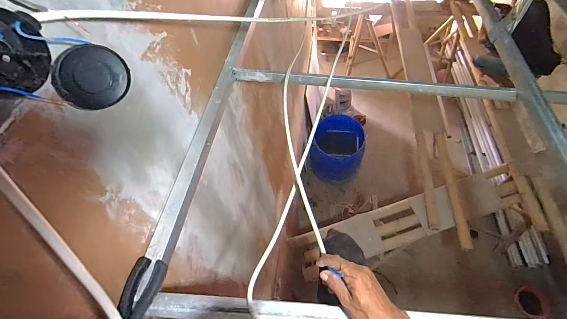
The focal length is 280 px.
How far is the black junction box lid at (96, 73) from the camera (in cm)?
36.9
